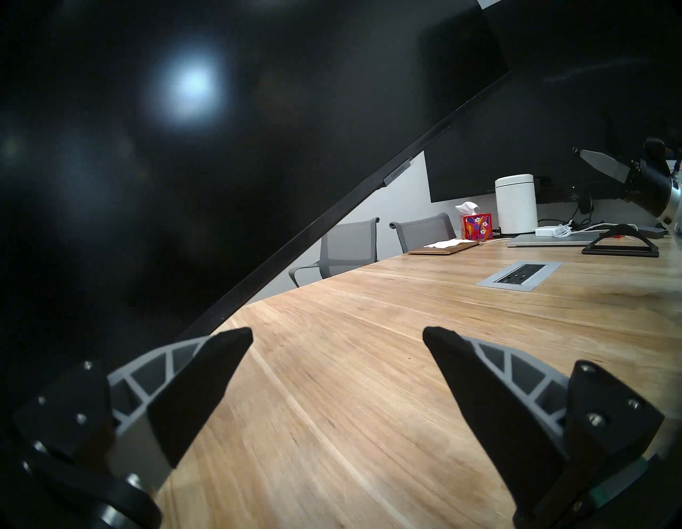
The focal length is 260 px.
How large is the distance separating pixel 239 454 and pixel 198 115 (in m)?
0.286

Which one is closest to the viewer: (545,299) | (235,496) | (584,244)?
(235,496)

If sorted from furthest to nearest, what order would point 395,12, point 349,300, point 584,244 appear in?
point 584,244, point 349,300, point 395,12

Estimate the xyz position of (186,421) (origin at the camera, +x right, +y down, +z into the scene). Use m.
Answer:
(-0.046, 0.048, 0.070)

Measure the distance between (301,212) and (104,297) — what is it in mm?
142

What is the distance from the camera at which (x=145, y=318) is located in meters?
0.145

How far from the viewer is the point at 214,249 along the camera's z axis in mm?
167

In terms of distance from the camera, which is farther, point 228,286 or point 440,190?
point 440,190

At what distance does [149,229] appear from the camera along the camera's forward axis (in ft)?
0.480

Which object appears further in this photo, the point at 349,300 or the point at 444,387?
the point at 349,300

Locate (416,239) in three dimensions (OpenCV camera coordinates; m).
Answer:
(0.393, -0.119, 1.310)

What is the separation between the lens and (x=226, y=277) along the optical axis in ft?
0.561

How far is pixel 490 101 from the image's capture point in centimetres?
115.2

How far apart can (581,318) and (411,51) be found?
16.92 inches

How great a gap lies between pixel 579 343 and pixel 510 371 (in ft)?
1.083

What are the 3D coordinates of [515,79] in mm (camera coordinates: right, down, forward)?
(816, -851, 1012)

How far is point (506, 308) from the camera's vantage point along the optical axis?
42.4cm

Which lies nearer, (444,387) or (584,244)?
(444,387)

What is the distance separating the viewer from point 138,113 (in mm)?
138

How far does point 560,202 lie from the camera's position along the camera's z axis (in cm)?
107.3

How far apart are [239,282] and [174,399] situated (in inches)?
4.57

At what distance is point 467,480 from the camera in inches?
6.24

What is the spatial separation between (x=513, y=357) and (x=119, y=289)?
0.197 m
